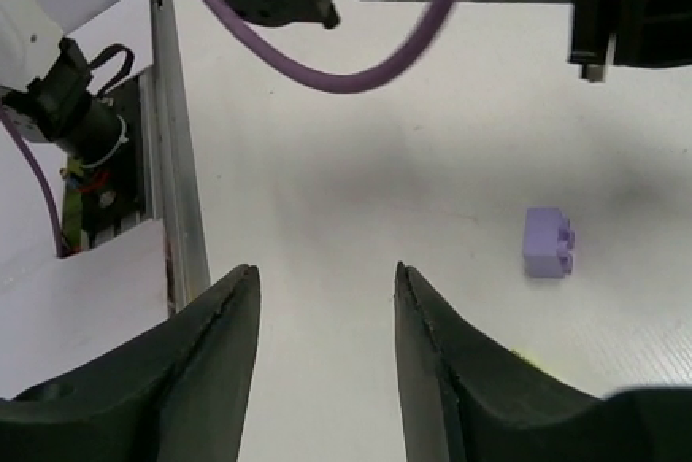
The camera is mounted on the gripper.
1. Measured only along the gripper's pointing direction, how far away from the fingertips is the pale purple lego? Answer in a sentence.
For the fingertips to be even with the pale purple lego, the arm must advance 0.128 m.
2. Relative to the hand, does the pale purple lego fall on the left or right? Answer in a sentence.
The lateral correction needed for the pale purple lego is to the right.
